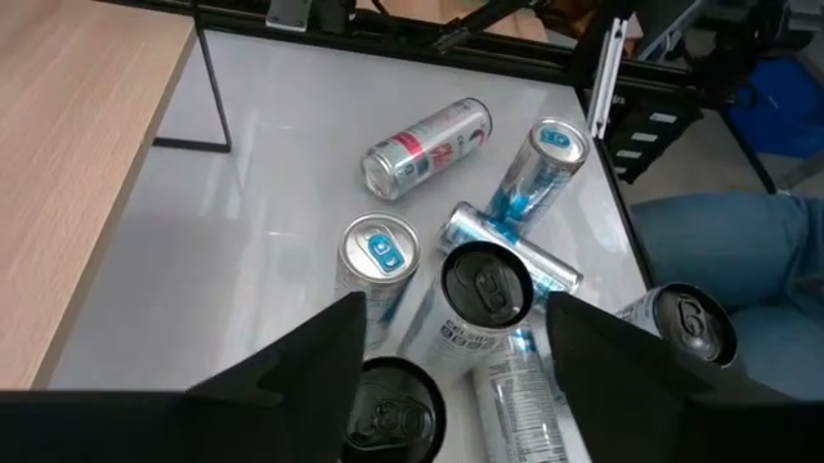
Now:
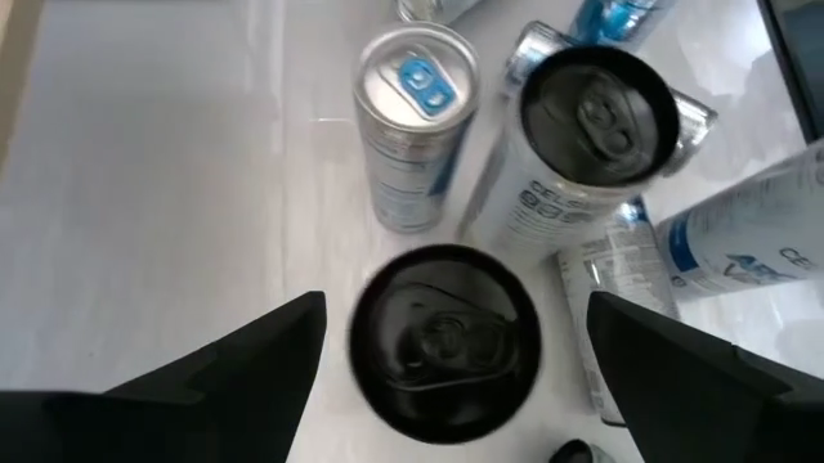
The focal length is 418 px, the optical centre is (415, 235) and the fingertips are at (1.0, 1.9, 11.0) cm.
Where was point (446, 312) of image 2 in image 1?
[387, 400]
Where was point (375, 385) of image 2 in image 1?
[344, 445]
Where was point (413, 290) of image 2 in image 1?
[368, 386]
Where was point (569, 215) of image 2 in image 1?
[471, 344]
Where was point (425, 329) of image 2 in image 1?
[374, 410]
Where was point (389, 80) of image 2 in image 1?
[362, 246]
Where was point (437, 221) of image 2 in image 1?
[383, 341]
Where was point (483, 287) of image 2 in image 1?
[412, 385]
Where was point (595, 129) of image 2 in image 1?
[484, 292]
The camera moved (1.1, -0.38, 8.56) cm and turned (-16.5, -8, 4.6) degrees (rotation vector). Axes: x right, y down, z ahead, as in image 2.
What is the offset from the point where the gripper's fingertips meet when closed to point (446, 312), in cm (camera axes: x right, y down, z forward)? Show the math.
In image 1: (387, 400)
Lens distortion: small
Corrected for the turn = (387, 400) rotated by (16.5, 8, -4.6) degrees = (454, 271)
Parallax in y = 271 - 312 = -41 px
Pixels from centre = 271 - 235 = 36 px
Depth = (focal length · move down - pixels from centre · move ahead) / parallax = (418 · (-0.38) - 36 · 8.56) / (-41) = (-158.84 - 308.16) / (-41) = -467 / (-41) = 11.4 cm
Right of the camera = (x - centre x) · depth / focal length = (446 - 415) · 11.4 / 418 = 0.8 cm
Down from the camera = (y - centre y) · depth / focal length = (312 - 235) · 11.4 / 418 = 2.1 cm
Offset = (right, down, depth) - fingertips = (0.8, 2.1, 11.4) - (1.0, 1.9, 11.0) = (-0.2, 0.2, 0.4) cm
Would closing now pinch that exact spot? yes
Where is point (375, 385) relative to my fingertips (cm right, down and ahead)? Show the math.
In image 1: (344, 445)
Lens distortion: small
Corrected for the turn = (344, 445) rotated by (16.5, 8, -4.6) degrees = (418, 311)
Parallax in y = 311 - 385 = -74 px
Pixels from centre = 311 - 235 = 76 px
Depth = (focal length · move down - pixels from centre · move ahead) / parallax = (418 · (-0.38) - 76 · 8.56) / (-74) = (-158.84 - 650.56) / (-74) = -809.4 / (-74) = 10.9 cm
Right of the camera = (x - centre x) · depth / focal length = (375 - 415) · 10.9 / 418 = -1.0 cm
Down from the camera = (y - centre y) · depth / focal length = (385 - 235) · 10.9 / 418 = 3.9 cm
Offset = (right, down, depth) - fingertips = (-1.0, 3.9, 10.9) - (1.0, 1.9, 11.0) = (-2.0, 2.0, -0.1) cm
Would closing now pinch that exact spot? no
